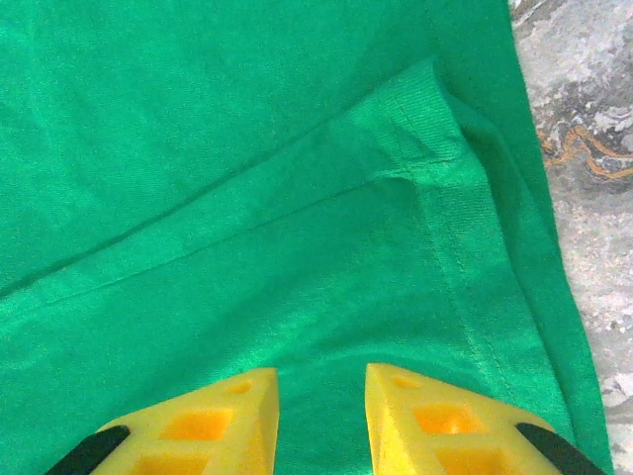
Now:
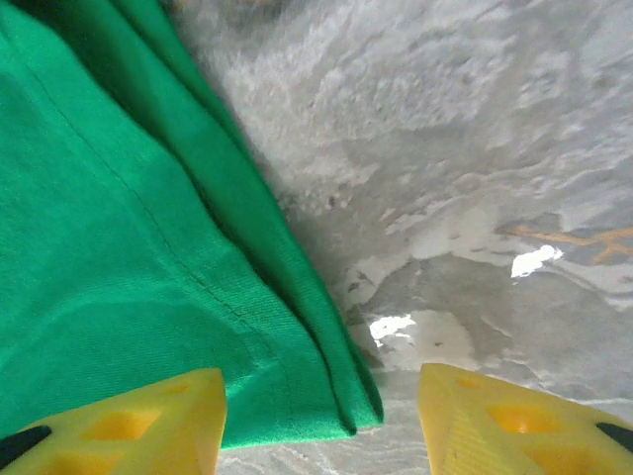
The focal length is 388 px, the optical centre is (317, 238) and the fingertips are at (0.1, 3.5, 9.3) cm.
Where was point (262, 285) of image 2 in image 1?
[552, 376]
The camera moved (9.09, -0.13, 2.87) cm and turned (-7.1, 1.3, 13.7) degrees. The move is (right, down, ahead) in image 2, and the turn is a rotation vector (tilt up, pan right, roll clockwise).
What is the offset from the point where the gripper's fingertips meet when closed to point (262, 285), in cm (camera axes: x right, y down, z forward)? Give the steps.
Match in image 1: (552, 376)
Lens distortion: small
Without the rotation = (552, 376) rotated by (7.1, -1.3, -13.7) degrees = (553, 268)
Shift in x = 553 - 262 = 291 px
Pixels from centre = 553 - 317 = 236 px
Depth = (focal length · move right - pixels from centre · move ahead) / shift = (388 · 9.09 - 236 · 2.87) / 291 = (3526.92 - 677.32) / 291 = 2849.6 / 291 = 9.8 cm
Right of the camera = (x - centre x) · depth / focal length = (262 - 317) · 9.8 / 388 = -1.4 cm
Down from the camera = (y - centre y) · depth / focal length = (285 - 238) · 9.8 / 388 = 1.2 cm
From the fingertips = (right, down, depth) - fingertips = (-1.4, 1.2, 9.8) - (0.1, 3.5, 9.3) = (-1.5, -2.3, 0.5) cm
Between the fingers? no
